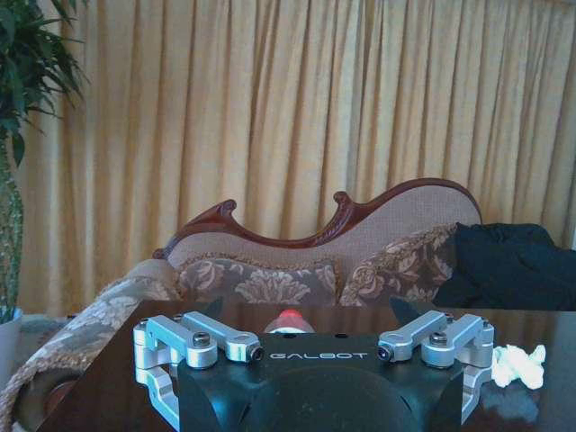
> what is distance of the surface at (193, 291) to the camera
1417 millimeters
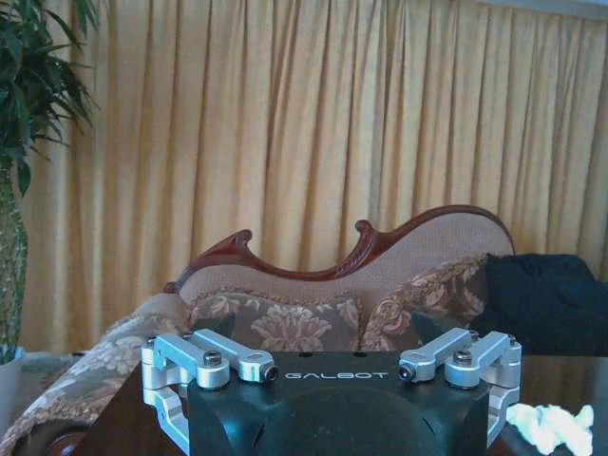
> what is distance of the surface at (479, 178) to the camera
2419 millimeters
